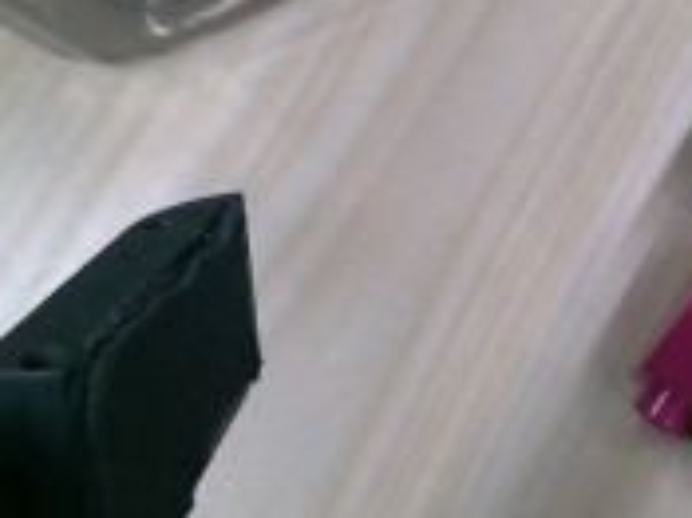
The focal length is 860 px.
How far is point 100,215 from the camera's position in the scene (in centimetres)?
18.0

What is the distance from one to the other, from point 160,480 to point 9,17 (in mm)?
140

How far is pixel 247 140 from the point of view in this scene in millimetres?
177

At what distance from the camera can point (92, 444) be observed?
0.071 metres

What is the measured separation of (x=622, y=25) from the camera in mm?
165

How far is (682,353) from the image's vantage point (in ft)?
0.434

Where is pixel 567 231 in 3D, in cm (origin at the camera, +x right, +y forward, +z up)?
(4.3, 16.1, 0.5)

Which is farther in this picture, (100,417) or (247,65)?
(247,65)

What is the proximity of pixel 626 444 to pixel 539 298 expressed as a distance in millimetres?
31

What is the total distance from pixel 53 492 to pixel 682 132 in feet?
0.430

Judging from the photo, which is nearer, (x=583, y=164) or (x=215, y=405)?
(x=215, y=405)

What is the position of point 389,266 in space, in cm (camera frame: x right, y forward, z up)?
(0.9, 16.7, -0.1)

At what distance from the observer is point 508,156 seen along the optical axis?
16.6 cm

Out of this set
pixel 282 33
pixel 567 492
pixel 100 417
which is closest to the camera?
pixel 100 417

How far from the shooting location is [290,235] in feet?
0.563

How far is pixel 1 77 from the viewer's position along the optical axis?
7.46 inches

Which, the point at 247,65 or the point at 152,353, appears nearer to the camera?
the point at 152,353

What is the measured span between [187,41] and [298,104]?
0.027 meters

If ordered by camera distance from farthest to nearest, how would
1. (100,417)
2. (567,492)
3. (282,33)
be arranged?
(282,33), (567,492), (100,417)

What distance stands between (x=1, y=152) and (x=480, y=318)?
0.102 metres

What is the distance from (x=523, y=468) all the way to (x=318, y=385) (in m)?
0.041

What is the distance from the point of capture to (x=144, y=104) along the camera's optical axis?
0.182 meters

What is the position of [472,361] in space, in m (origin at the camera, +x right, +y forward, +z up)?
(0.024, 0.161, -0.019)
